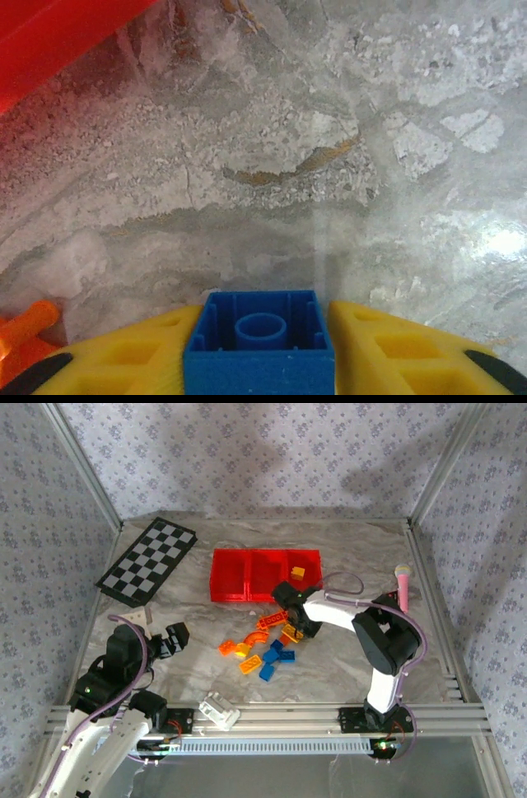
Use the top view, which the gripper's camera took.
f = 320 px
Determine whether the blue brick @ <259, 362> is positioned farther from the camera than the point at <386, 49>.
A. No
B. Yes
A.
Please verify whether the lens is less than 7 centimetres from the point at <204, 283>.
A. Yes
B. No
B.
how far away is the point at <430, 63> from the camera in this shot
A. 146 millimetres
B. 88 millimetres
B.
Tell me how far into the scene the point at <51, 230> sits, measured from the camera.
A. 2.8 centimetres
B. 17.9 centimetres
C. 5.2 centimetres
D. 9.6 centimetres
D.
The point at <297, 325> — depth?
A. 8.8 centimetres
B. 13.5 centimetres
A.
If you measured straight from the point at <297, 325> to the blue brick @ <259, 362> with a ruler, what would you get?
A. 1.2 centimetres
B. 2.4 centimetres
B.
